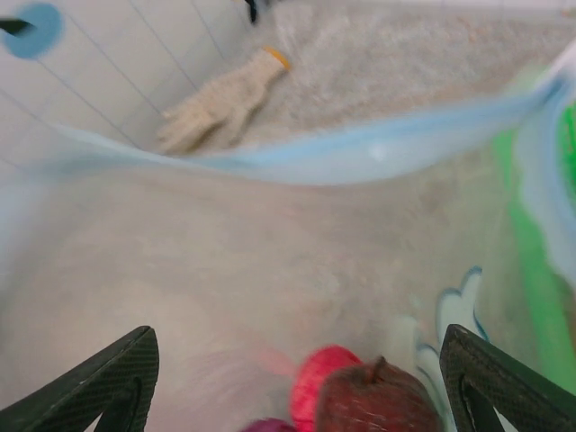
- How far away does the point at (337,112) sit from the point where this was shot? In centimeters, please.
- Around 45.9 cm
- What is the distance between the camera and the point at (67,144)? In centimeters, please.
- Around 53.2 cm
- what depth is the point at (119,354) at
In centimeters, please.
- Around 7.6 cm
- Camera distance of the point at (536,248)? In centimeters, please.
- Around 29.2 cm
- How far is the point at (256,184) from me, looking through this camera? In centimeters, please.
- Around 44.7 cm
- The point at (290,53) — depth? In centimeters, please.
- Around 55.7 cm
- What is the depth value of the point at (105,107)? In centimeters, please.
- Around 55.2 cm
